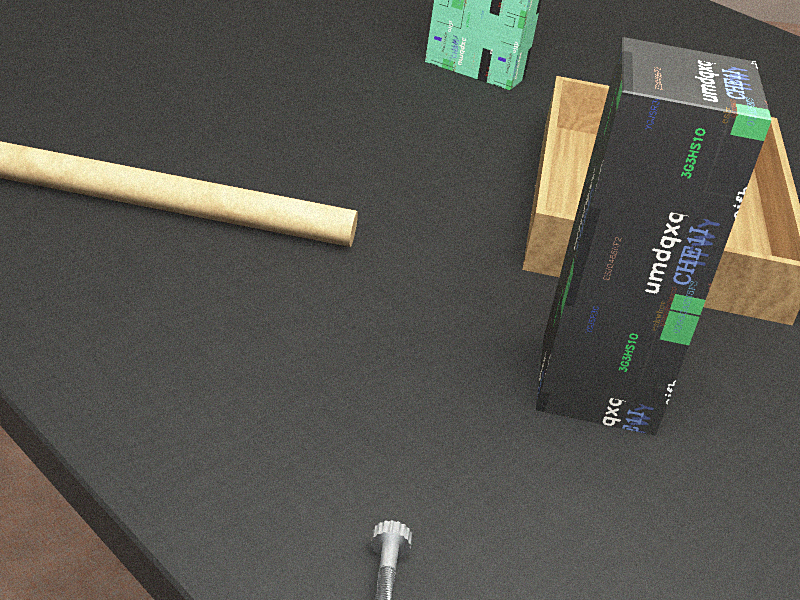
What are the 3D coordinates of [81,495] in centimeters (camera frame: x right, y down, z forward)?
(-15.9, 9.8, 52.5)

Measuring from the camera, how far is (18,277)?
64.4 centimetres

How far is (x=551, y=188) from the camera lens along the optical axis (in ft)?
2.670

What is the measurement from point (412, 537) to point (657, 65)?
0.858 ft

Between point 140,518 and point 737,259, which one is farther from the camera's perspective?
point 737,259

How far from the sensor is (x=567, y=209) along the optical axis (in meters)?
0.790

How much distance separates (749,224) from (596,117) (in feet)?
0.538

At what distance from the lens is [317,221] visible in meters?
0.701

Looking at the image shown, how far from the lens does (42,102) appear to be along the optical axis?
2.721 ft

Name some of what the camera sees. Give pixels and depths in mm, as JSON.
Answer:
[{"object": "bolt", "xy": [390, 550], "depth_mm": 490}]

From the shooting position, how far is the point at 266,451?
0.551m

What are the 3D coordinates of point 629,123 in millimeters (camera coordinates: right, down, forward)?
(108, -83, 495)

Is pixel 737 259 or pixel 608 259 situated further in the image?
pixel 737 259

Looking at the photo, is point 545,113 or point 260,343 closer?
point 260,343

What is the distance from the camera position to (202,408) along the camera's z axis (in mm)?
571

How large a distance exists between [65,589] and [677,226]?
1.234m

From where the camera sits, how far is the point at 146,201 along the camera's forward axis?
712 mm

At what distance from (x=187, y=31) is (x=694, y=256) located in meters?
0.609
